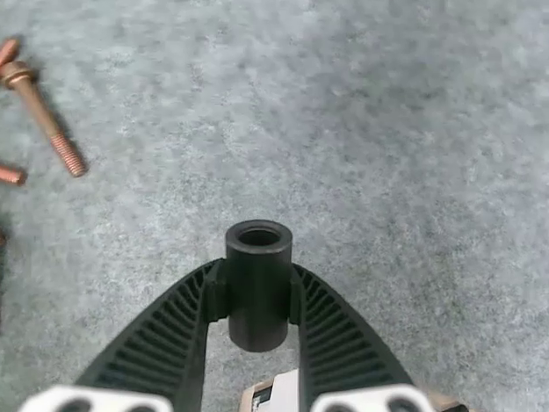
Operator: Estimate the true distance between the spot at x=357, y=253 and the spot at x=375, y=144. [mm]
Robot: 64 mm
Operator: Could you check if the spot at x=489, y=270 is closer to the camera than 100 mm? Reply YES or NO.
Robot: NO
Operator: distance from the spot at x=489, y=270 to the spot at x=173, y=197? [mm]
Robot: 190 mm
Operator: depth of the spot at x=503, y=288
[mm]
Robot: 224 mm
